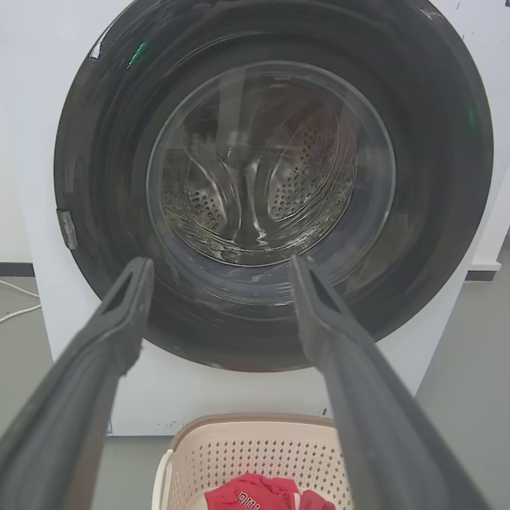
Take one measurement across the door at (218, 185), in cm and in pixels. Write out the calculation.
Real span ≈ 48.8 cm
Edge pixels: (54, 185), (489, 185)
Span in the image = 489 - 54 = 435 px
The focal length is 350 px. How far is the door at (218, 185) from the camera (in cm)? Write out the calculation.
Depth = focal length × real span / span in the image = 350 × 48.8 / 435 = 39.3 cm
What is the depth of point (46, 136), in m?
0.39
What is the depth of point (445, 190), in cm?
39.8
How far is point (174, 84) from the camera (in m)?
0.36
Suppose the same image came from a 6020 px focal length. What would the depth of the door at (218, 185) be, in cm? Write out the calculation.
Depth = focal length × real span / span in the image = 6020 × 48.8 / 435 = 675.3 cm
